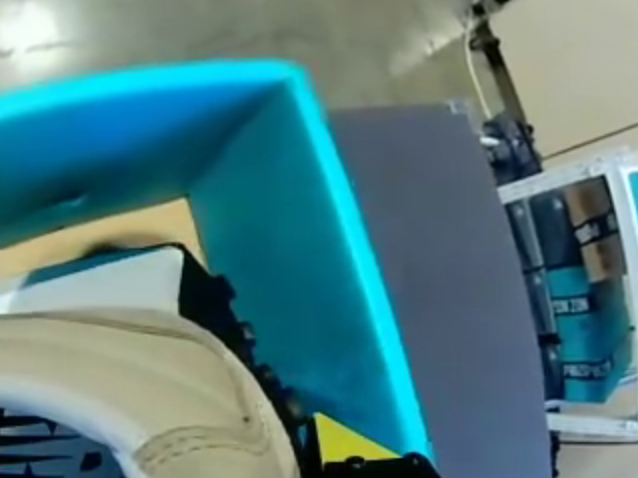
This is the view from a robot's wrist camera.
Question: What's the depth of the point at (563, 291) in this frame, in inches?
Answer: 44 in.

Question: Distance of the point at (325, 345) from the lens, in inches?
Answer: 6 in.

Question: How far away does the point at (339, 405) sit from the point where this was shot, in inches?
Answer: 6 in.

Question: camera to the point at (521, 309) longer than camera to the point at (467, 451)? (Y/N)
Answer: Y.

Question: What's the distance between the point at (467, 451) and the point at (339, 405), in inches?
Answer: 10 in.

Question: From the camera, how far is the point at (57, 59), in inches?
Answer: 36 in.

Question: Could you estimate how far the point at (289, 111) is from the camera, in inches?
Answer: 5 in.

